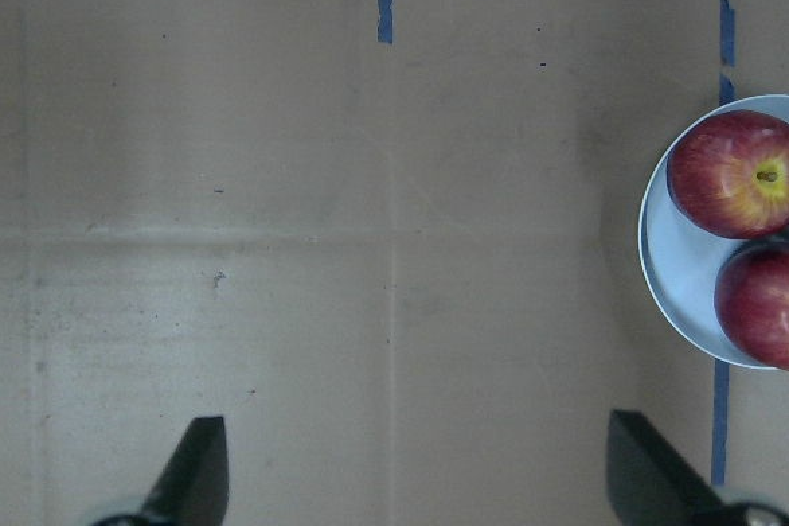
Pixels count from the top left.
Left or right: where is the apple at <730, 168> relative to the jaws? right
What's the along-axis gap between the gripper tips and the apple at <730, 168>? around 0.203 metres
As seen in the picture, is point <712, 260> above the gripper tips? yes
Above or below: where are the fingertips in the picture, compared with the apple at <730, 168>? below
